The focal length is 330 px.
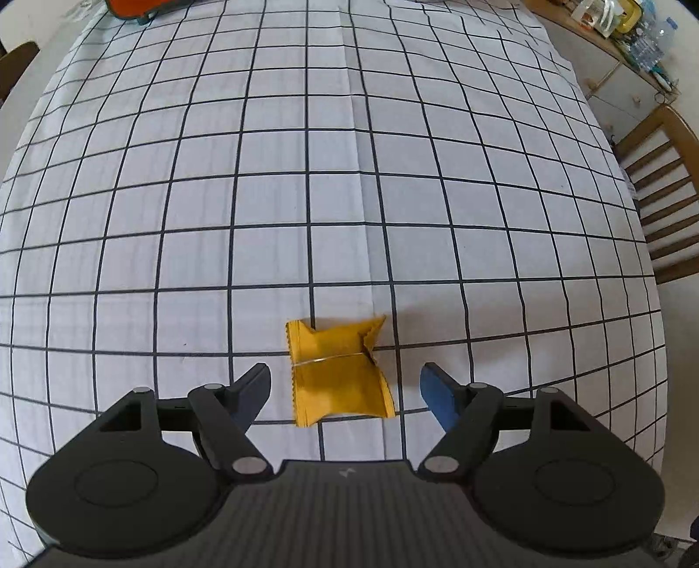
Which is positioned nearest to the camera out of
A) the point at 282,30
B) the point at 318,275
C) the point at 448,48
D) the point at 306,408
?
the point at 306,408

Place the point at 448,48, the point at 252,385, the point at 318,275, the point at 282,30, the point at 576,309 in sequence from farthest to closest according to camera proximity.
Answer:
the point at 448,48
the point at 282,30
the point at 576,309
the point at 318,275
the point at 252,385

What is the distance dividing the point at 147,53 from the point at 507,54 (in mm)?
376

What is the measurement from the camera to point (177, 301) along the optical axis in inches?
6.18

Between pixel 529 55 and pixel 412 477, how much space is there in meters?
0.443

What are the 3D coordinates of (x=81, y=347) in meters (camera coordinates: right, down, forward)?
(-0.152, 0.032, 0.141)

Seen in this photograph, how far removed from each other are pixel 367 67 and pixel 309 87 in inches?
2.21

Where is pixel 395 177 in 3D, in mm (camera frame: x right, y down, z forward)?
(31, -71, 194)

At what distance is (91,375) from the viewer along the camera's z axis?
0.454 ft

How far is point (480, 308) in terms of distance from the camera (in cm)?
18.1

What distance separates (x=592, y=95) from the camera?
1.595ft

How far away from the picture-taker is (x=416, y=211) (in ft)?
0.624

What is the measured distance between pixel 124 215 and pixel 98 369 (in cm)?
9.3

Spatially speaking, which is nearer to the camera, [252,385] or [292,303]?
[252,385]

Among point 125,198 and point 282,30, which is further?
point 282,30

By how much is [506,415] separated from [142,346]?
168mm

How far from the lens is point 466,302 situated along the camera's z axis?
18.0cm

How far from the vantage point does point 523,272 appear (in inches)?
7.53

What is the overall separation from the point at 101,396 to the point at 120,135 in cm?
17.7

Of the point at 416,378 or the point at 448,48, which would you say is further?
the point at 448,48

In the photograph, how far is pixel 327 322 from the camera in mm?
166

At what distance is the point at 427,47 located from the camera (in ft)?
0.792

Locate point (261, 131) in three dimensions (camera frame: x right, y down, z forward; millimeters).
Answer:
(-54, -104, 190)
